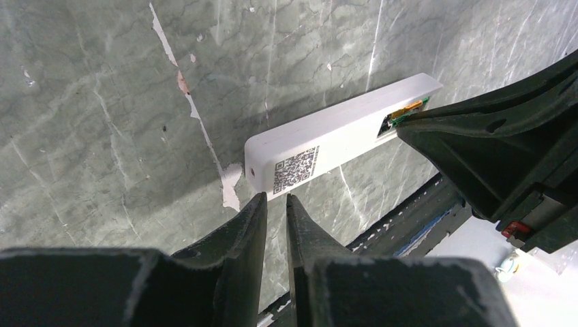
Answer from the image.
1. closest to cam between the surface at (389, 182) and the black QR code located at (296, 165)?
black QR code located at (296, 165)
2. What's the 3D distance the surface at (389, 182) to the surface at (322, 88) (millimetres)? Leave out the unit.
128
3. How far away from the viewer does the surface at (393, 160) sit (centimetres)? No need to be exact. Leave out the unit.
26
